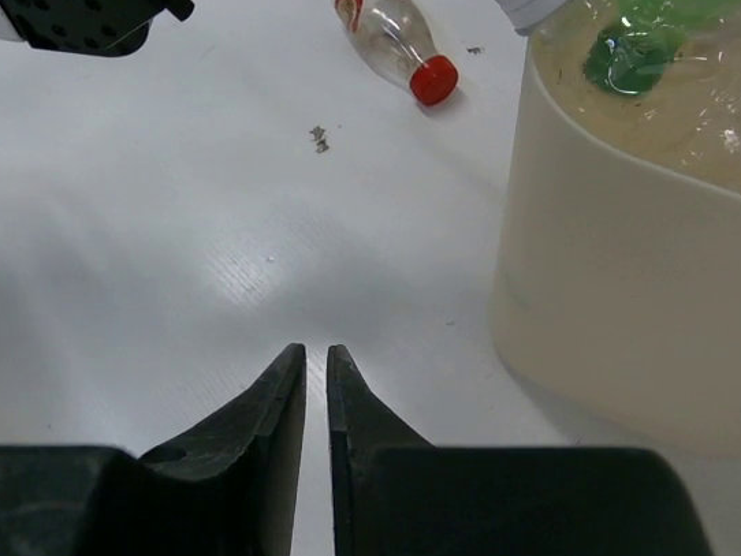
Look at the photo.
[request] In this picture, the bottle near (388,33) is left of the gripper or right?
A) left
B) right
[reply] B
[request] How far is the bottle near (388,33) in front of your fingers, counting only the direction they point?
A) 0.08 m
B) 0.14 m
C) 0.40 m
D) 0.24 m
[reply] C
